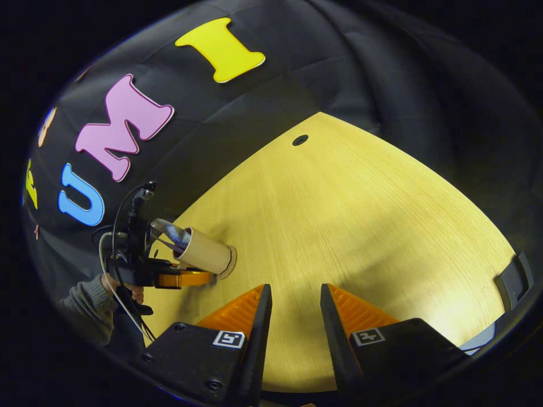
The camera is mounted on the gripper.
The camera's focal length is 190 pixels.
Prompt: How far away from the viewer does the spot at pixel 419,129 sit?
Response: About 0.404 meters.

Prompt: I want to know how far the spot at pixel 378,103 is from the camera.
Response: About 0.466 meters.

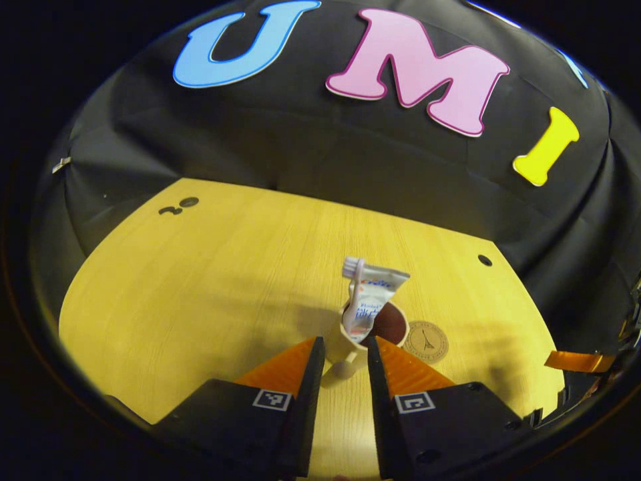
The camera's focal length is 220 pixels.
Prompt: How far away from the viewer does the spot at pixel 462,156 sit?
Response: About 0.384 meters.

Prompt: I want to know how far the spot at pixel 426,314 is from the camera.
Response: About 0.313 meters.

